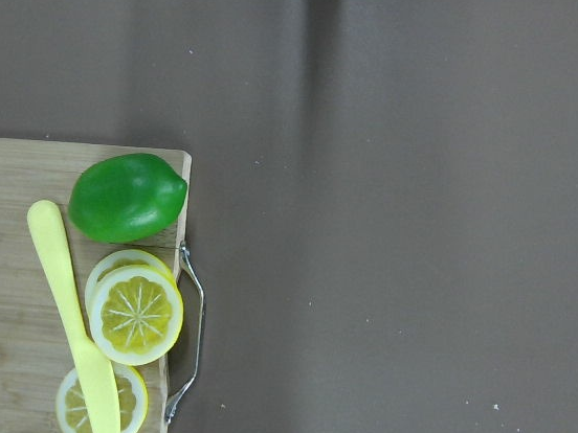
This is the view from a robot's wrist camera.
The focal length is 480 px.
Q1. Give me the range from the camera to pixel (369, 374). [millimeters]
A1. 324 mm

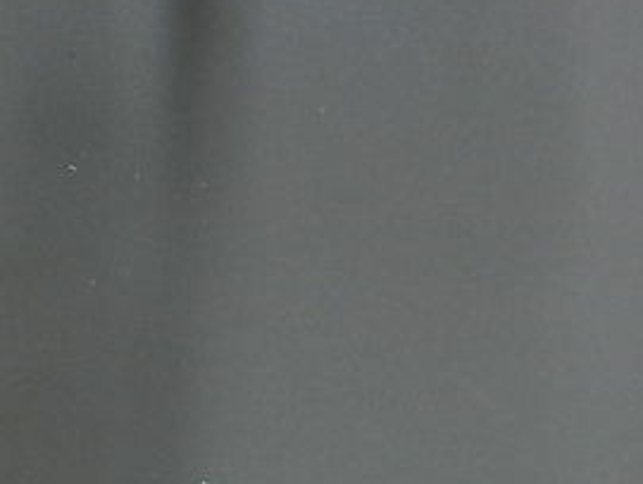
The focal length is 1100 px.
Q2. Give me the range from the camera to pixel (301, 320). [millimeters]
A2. 333 mm

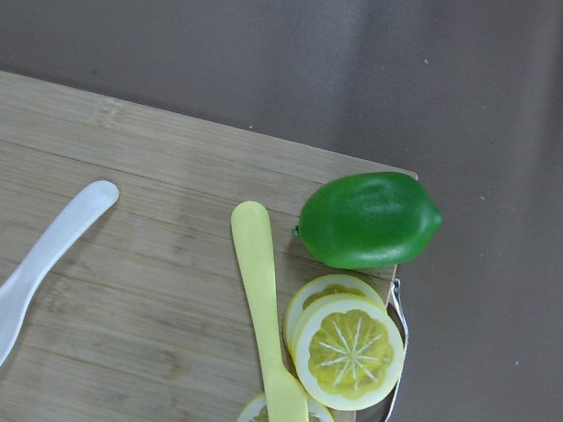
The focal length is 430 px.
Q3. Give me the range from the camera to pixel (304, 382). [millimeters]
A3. 228 mm

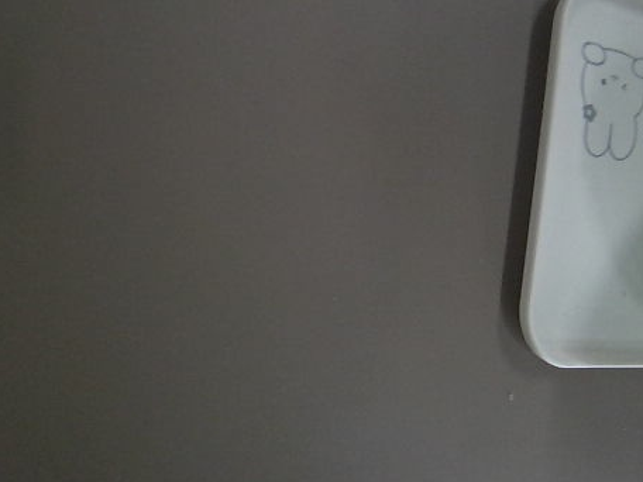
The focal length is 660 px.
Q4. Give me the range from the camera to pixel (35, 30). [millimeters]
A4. 248 mm

